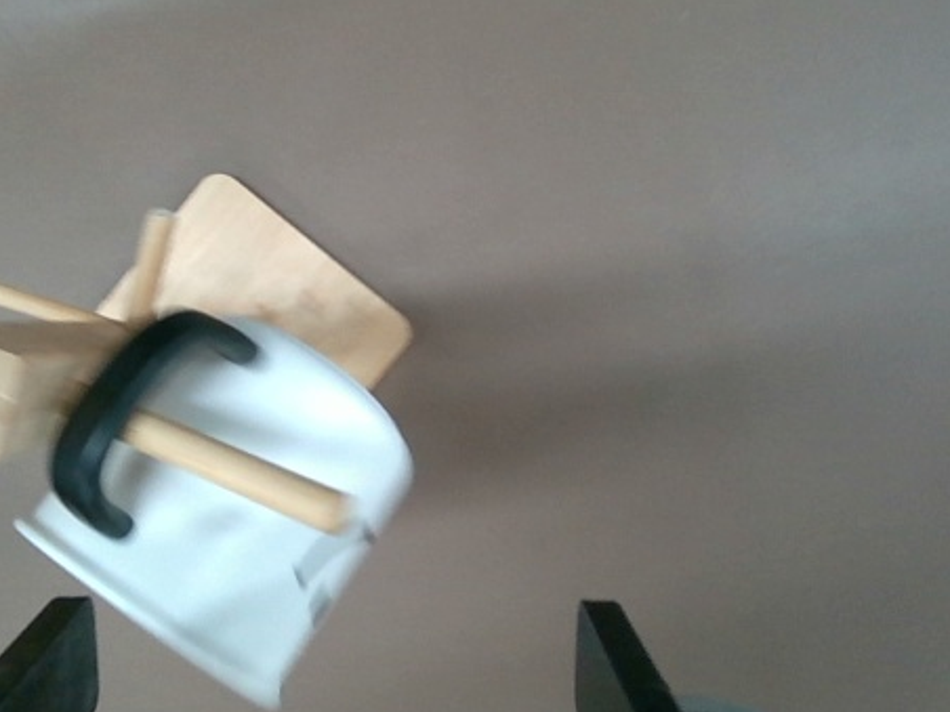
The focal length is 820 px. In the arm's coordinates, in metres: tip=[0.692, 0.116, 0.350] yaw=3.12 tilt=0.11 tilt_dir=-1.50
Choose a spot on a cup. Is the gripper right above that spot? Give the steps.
Cup: pixel (238, 517)
Where the gripper would land: (355, 562)
Gap right in the image ~ -0.030 m
Gap up in the image ~ 0.015 m
Image right, in the arm's axes = (cos(yaw), sin(yaw)) = (cos(3.12), sin(3.12)) = (-1.000, 0.022)
Image up, in the arm's axes = (-sin(yaw), cos(yaw)) = (-0.022, -1.000)
Move = gap right * image right + gap up * image up = -0.030 * (-1.000, 0.022) + 0.015 * (-0.022, -1.000) = (0.030, -0.016) m
Target = tip + move = (0.692, 0.116) + (0.030, -0.016) = (0.722, 0.100) m
Distance to move = sqrt(0.030**2 + (-0.016)**2) = 0.034 m
Lined up (within 0.02 m)? 0.034 >= 0.02, so no
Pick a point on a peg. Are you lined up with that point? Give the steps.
Peg: pixel (246, 477)
Where the gripper would land: (355, 562)
Gap right in the image ~ -0.022 m
Gap up in the image ~ 0.031 m
Image right, in the arm's axes = (cos(yaw), sin(yaw)) = (cos(3.12), sin(3.12)) = (-1.000, 0.022)
Image up, in the arm's axes = (-sin(yaw), cos(yaw)) = (-0.022, -1.000)
Move = gap right * image right + gap up * image up = -0.022 * (-1.000, 0.022) + 0.031 * (-0.022, -1.000) = (0.021, -0.031) m
Target = tip + move = (0.692, 0.116) + (0.021, -0.031) = (0.713, 0.085) m
Distance to move = sqrt(0.021**2 + (-0.031)**2) = 0.037 m
Lined up (within 0.02 m)? 0.037 >= 0.02, so no
